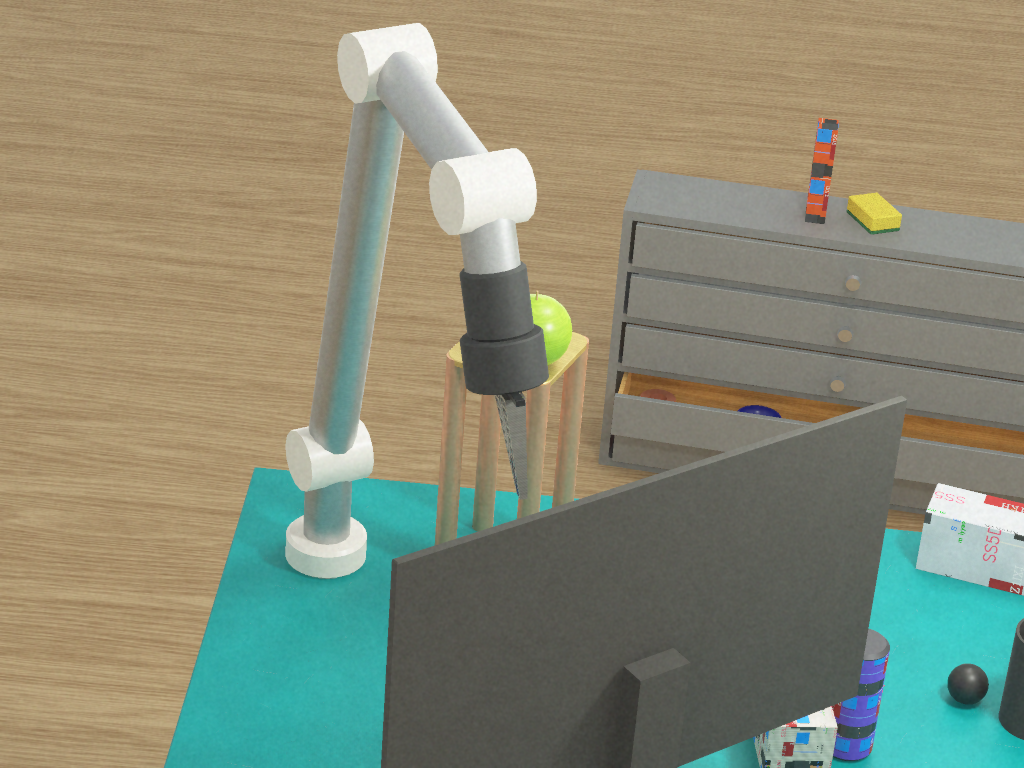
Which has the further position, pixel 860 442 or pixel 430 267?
pixel 430 267

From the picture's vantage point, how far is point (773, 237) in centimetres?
443.2

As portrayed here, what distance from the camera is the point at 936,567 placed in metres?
2.897

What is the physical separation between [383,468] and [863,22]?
2554mm

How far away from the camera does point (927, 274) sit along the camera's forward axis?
14.437ft

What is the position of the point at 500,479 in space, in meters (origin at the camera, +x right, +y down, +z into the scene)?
(-0.021, 0.173, 4.655)

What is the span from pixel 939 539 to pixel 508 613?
892mm

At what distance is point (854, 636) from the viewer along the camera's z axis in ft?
7.951

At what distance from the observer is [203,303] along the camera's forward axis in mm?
5143

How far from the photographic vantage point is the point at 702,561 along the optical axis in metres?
2.242

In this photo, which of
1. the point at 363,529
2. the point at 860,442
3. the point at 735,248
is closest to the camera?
the point at 860,442

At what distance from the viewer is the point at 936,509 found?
9.431 ft

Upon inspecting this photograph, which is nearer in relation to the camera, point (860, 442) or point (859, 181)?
point (860, 442)

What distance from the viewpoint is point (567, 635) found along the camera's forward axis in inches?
85.99

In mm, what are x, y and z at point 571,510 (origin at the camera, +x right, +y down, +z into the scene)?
(49, 104, 2114)

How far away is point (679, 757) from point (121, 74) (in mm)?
4016

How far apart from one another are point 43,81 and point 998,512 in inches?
143.06
